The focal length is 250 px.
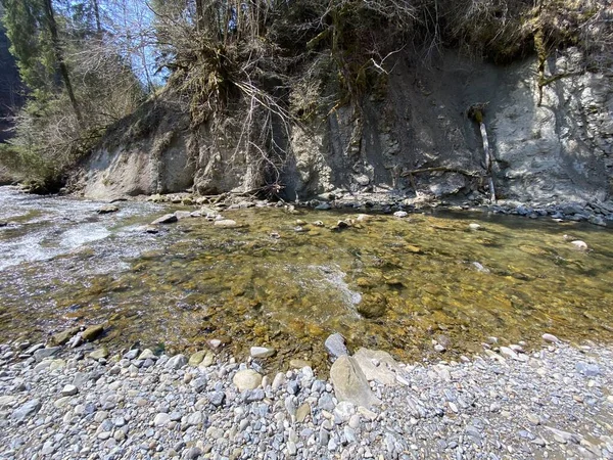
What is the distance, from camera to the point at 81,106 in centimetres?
1082

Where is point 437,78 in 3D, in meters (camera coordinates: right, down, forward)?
(4.49, -5.19, 8.45)

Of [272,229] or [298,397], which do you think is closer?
[298,397]

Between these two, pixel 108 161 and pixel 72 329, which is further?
pixel 108 161

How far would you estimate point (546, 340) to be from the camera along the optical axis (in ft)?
6.98

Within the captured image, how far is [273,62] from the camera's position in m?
7.51

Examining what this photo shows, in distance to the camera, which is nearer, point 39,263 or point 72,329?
point 72,329

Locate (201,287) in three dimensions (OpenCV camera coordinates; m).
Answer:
(-1.22, 0.67, 2.88)

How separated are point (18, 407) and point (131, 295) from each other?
129 cm

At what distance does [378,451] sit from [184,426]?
1.04 meters

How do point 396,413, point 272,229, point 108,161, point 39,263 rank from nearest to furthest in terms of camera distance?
point 396,413
point 39,263
point 272,229
point 108,161

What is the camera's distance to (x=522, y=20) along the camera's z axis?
7.08m

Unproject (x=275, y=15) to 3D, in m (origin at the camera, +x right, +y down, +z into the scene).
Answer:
(-0.96, -6.62, 7.65)

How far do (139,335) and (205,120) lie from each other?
754 centimetres

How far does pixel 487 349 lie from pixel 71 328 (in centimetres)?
352

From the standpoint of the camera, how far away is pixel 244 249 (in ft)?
13.1

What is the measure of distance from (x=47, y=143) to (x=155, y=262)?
11400 mm

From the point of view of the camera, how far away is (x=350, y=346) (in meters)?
2.09

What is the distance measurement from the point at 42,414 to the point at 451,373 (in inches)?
100

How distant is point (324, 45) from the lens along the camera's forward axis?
793 centimetres

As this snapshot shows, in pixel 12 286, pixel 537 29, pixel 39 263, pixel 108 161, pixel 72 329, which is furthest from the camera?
pixel 108 161

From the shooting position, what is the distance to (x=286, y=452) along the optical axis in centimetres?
126

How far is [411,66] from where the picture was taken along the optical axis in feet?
27.5
